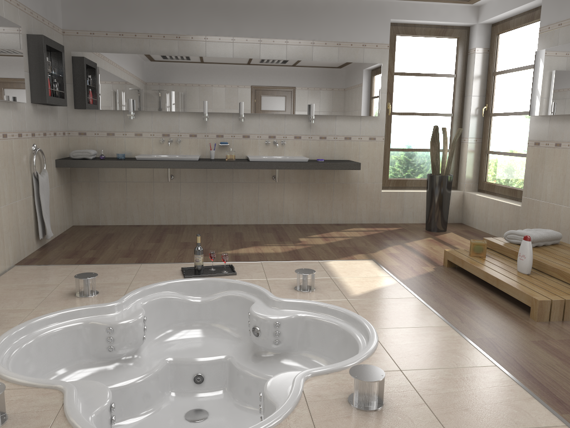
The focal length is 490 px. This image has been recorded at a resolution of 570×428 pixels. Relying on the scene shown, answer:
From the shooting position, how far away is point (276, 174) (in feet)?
18.4

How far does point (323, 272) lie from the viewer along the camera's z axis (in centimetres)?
396

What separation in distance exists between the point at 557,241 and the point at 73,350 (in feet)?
12.5

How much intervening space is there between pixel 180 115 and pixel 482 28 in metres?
3.71

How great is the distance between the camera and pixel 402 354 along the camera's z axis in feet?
8.33

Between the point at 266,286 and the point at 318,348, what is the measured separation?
0.63m

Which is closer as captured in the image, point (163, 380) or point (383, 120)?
point (163, 380)

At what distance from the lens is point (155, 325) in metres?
3.48

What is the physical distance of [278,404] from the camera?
214cm

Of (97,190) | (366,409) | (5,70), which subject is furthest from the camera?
(97,190)

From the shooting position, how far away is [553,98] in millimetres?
4430

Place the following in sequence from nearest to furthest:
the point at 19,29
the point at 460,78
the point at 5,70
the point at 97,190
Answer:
the point at 5,70, the point at 19,29, the point at 97,190, the point at 460,78

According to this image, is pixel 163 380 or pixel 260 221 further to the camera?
pixel 260 221

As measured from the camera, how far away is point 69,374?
2.96 meters

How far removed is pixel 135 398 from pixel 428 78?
495 cm

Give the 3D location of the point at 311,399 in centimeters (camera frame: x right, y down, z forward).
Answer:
(11, 79, 210)

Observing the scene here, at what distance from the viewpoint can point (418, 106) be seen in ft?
20.1

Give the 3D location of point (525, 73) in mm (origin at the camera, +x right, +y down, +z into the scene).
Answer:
(2565, -1501, 5271)

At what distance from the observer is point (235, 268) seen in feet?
13.2

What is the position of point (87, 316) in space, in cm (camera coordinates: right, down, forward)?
(-122, 63, 306)

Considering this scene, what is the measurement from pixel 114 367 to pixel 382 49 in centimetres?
451

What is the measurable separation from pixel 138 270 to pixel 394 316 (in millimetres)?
2063
